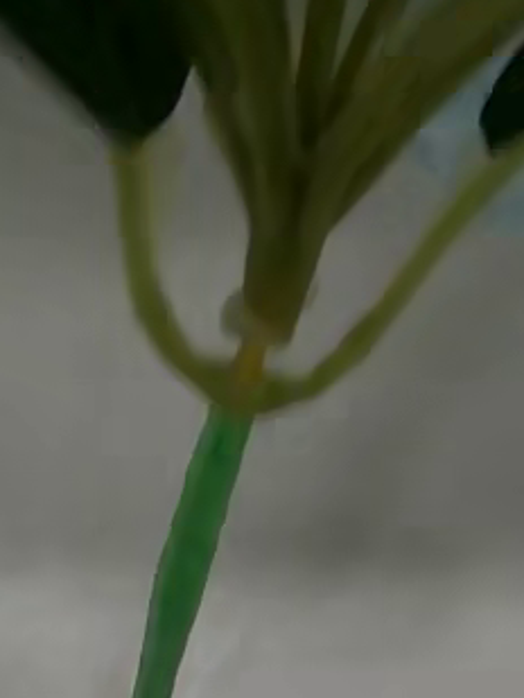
**Question:** The spot at pixel (321, 186) vs the spot at pixel (181, 669): is the first one nearer the camera?
A) No
B) Yes
**Answer:** B

**Question:** What's the distance from my viewpoint to the spot at pixel (50, 626)?
A) 30 mm
B) 128 mm
C) 62 mm
**Answer:** B

**Question:** The spot at pixel (281, 649) closer than the spot at pixel (98, 195)?
A) Yes
B) No
**Answer:** B

**Question:** What depth does the camera see the spot at pixel (513, 556) at?
A) 68 mm
B) 37 mm
C) 126 mm
D) 235 mm
**Answer:** C

**Question:** How far from the spot at pixel (98, 195) is the spot at pixel (513, 556)?
A) 656 mm
B) 154 mm
C) 74 mm
D) 318 mm
**Answer:** C

**Question:** Report the depth value at the spot at pixel (310, 349).
A) 181 mm
B) 110 mm
**Answer:** B

**Question:** how far is the spot at pixel (281, 649) from the spot at pixel (321, 186) in real life
A) 143 mm
B) 71 mm
**Answer:** B

